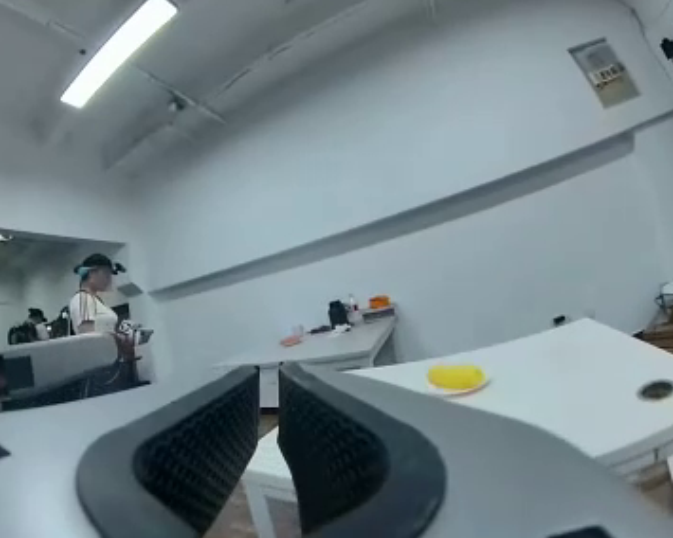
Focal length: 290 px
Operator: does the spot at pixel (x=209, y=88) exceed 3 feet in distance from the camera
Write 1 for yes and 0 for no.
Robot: 1
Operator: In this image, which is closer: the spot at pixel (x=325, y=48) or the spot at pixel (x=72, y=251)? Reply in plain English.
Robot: That would be the spot at pixel (x=325, y=48).
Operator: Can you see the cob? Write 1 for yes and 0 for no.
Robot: 1
